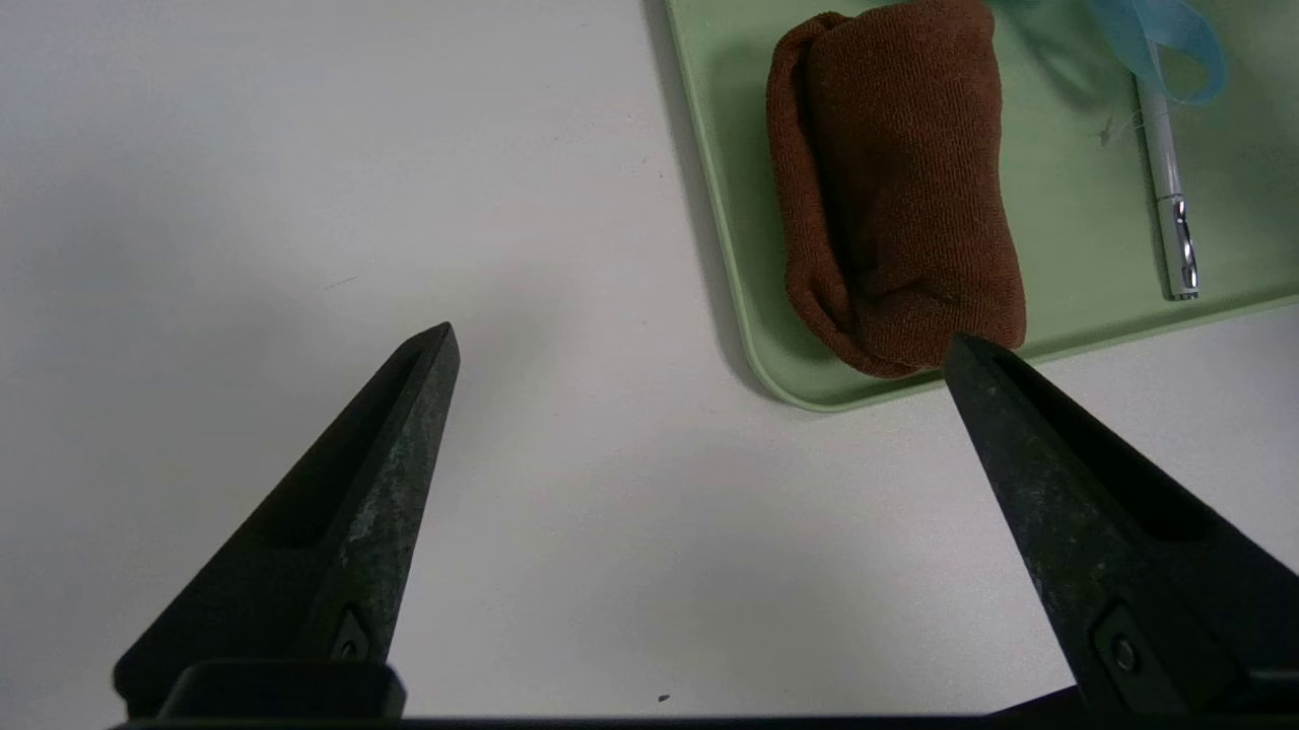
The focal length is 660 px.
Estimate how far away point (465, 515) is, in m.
0.251
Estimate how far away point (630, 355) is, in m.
0.263
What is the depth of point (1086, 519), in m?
0.083
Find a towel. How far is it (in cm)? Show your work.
Position in the image: (892, 203)
Endpoints: (780, 203), (1000, 179)
Size in pixels = √((1000 - 780)² + (203 - 179)²) = 221 px
Actual size ≈ 7.2 cm
Depth = focal length · actual size / size in pixels = 660 · 7.2 / 221 = 21.5 cm
